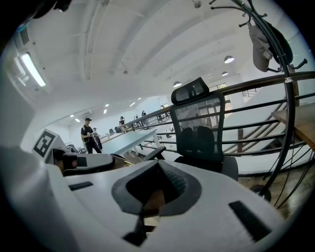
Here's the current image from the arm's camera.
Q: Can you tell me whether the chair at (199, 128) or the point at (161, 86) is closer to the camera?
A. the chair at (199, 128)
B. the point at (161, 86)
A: A
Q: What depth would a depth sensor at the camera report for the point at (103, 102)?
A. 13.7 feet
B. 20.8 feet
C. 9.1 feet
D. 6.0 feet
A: C
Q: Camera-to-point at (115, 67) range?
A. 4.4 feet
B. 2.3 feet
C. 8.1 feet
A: C
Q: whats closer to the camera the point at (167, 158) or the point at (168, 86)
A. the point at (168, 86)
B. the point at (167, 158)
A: B
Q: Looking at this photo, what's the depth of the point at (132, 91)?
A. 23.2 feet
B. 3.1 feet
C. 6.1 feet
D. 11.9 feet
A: D
